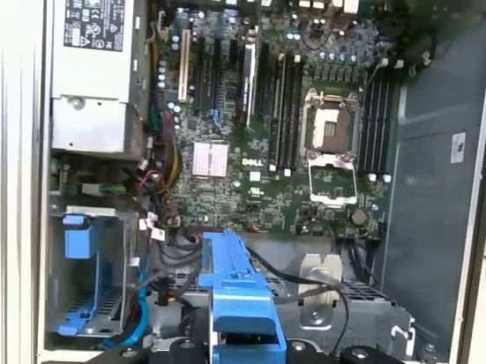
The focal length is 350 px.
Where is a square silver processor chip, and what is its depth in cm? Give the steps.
Position in the image: (210, 154)
Opposite edges: (193, 159), (227, 160)
Apparent size = √((227 - 193)² + (160 - 159)²) = 34 px
True size ≈ 4.4 cm
Distance from the camera = focal length · true size / apparent size = 350 · 4.4 / 34 = 45.3 cm
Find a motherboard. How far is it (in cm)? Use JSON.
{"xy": [280, 100], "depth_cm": 45.7}
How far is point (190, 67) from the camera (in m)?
0.446
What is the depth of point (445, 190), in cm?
36.9
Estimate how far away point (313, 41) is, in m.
0.453
